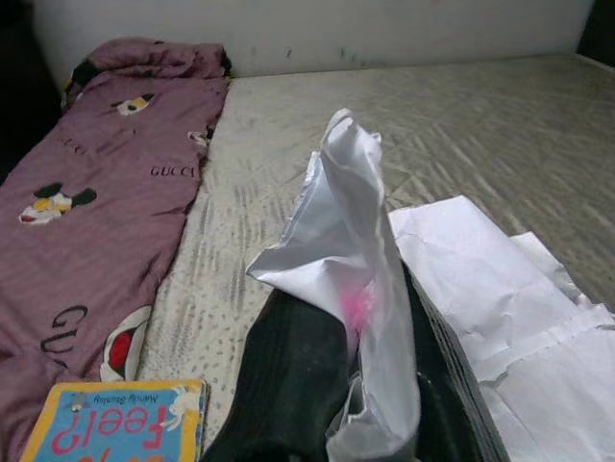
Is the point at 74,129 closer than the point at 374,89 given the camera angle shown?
Yes

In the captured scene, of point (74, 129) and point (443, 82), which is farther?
point (443, 82)

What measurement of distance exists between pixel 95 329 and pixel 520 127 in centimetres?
94.5

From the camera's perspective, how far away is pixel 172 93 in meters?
1.07

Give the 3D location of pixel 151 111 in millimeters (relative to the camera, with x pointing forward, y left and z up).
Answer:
(992, 398, 296)

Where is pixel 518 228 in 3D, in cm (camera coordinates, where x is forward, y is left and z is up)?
(62.9, -33.9, -0.1)

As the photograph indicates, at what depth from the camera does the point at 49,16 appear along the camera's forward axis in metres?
1.12

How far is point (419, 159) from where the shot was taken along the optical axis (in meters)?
0.81

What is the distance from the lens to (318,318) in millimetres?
67

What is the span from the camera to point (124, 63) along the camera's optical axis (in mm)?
1145

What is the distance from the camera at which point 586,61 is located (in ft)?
4.11

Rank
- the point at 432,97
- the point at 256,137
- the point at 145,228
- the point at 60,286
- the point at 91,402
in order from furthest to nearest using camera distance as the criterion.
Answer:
the point at 432,97, the point at 256,137, the point at 145,228, the point at 60,286, the point at 91,402

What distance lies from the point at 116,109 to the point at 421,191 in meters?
0.80

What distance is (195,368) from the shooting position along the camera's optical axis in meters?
0.46

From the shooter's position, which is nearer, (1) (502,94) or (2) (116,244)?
(2) (116,244)

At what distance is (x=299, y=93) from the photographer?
1133 mm

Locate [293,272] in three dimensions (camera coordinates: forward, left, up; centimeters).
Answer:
(7.2, 0.3, -0.8)

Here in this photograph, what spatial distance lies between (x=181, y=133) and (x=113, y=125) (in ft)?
0.61

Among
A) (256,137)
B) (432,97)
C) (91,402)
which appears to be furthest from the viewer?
(432,97)

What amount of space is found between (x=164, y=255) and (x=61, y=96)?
3.136 ft

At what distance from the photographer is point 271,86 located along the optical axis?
1.19 m

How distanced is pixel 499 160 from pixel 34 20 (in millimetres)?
1299

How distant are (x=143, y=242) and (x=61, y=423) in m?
0.28
